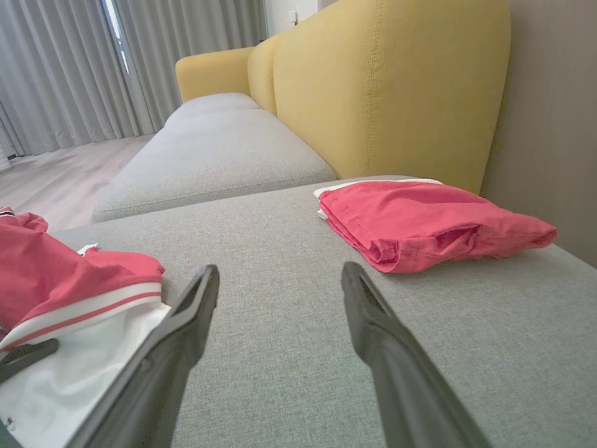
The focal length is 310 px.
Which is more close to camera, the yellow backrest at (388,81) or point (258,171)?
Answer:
the yellow backrest at (388,81)
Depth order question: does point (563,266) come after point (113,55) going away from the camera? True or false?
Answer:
false
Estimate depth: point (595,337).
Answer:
8.4 inches
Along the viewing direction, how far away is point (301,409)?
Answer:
6.9 inches
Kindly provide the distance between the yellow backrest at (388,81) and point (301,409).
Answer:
22.2 inches
